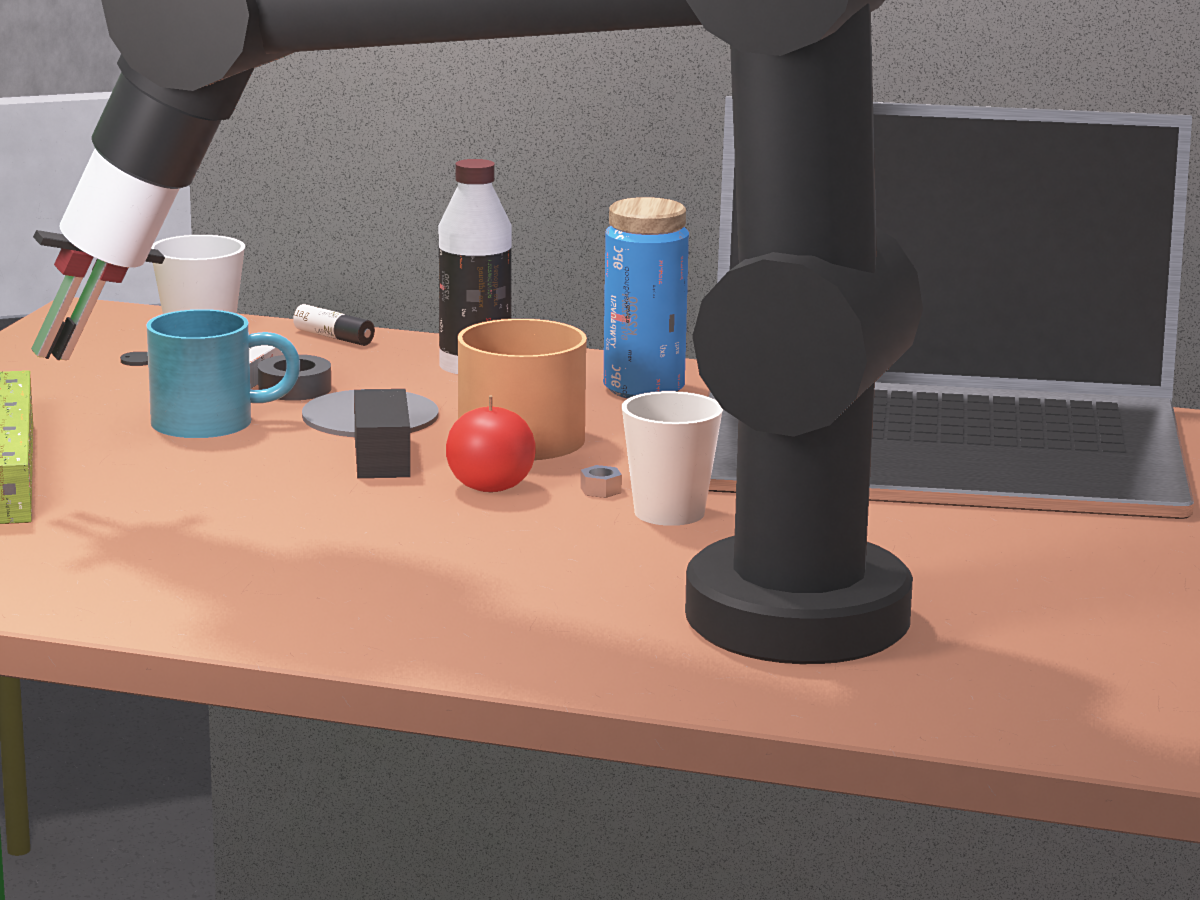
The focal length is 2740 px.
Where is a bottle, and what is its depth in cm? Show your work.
Location: (472, 258)
Edge pixels: (439, 266), (511, 266)
Span in pixels = 511 - 439 = 72 px
Actual span ≈ 5.5 cm
Distance = focal length * actual span / span in pixels = 2740 * 5.5 / 72 = 209.3 cm
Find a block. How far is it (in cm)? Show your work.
Location: (382, 433)
Edge pixels: (355, 434), (409, 432)
Span in pixels = sqrt((409 - 355)^2 + (434 - 432)^2) = 54 px
Actual span ≈ 3.7 cm
Distance = focal length * actual span / span in pixels = 2740 * 3.7 / 54 = 187.7 cm
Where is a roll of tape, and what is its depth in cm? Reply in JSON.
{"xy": [307, 379], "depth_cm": 205.5}
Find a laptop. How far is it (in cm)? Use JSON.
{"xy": [1023, 309], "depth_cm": 205.8}
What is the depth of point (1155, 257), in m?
2.041
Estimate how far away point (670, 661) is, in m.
1.613
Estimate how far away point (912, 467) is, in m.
1.902
